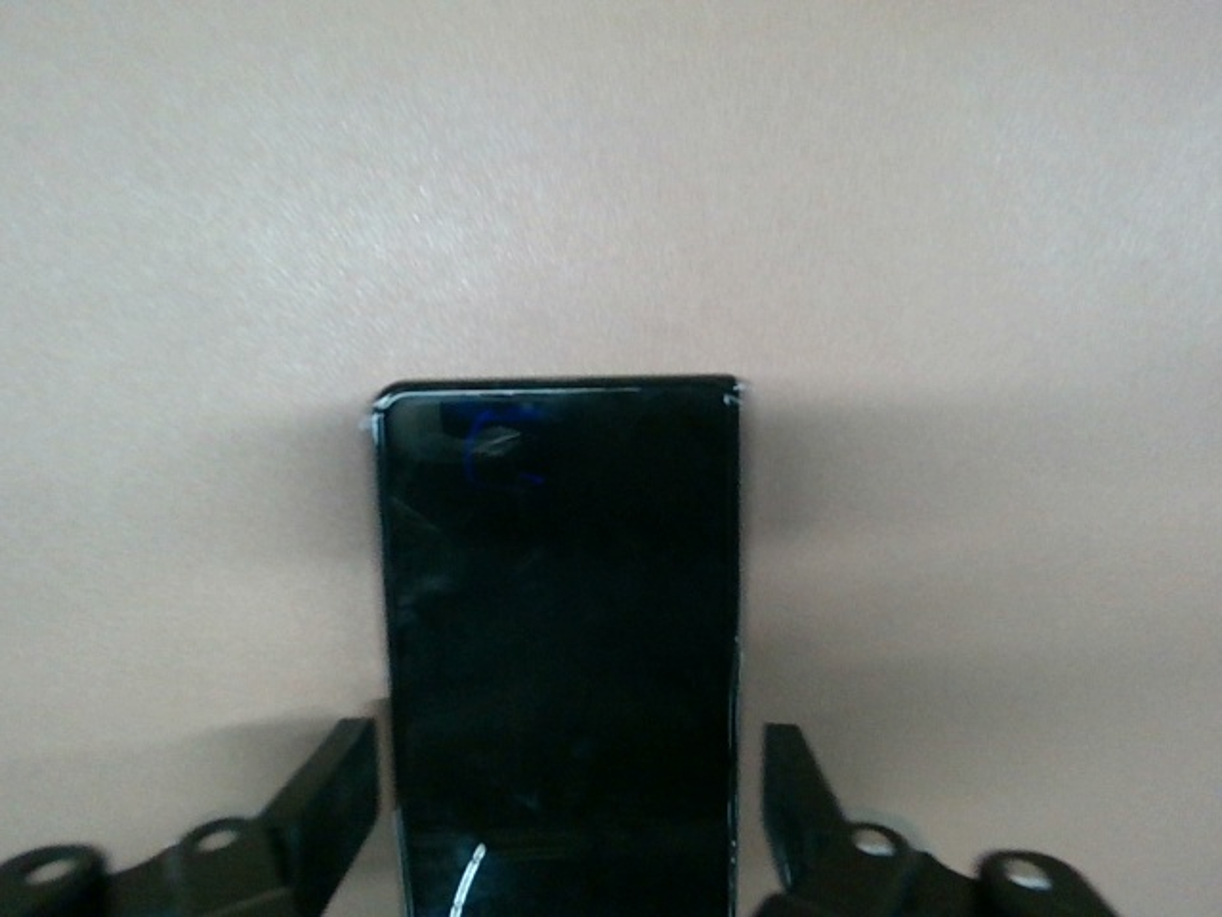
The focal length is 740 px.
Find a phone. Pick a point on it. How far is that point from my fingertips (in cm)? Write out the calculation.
Where the fingertips would meet: at (570, 746), depth ~ 16.4 cm
Phone: at (562, 514), depth ~ 11.9 cm
Ahead = object depth - fingertip depth = 11.9 - 16.4 = -4.5 cm
Right of the fingertips ~ 0.2 cm
Down from the fingertips ~ -5.5 cm
Distance = sqrt(ahead**2 + right**2 + down**2) = sqrt((-4.5)**2 + 0.2**2 + (-5.5)**2) = 7.1 cm
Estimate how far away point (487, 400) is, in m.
0.117
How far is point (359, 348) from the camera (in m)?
0.147
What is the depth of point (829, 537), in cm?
16.3
